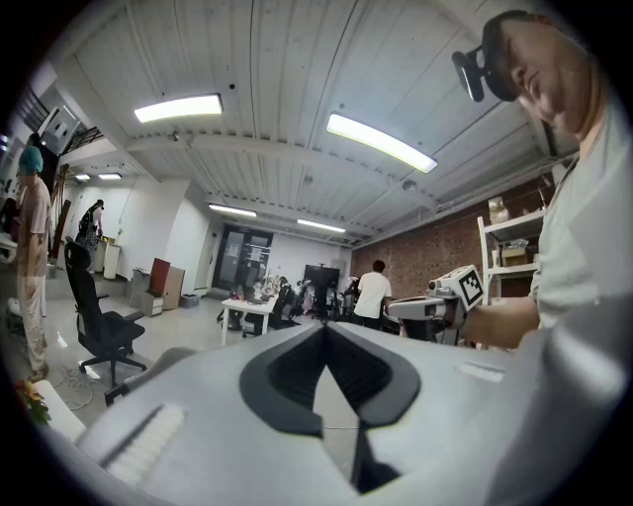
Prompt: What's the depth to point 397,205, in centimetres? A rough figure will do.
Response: 283 cm

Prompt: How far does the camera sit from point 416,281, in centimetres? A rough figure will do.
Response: 259 cm

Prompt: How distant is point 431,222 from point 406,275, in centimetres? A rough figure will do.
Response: 118 cm

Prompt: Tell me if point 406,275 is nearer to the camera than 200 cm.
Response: Nope

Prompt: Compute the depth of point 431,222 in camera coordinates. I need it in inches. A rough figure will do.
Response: 97 in

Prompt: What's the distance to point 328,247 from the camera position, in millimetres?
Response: 5111 mm

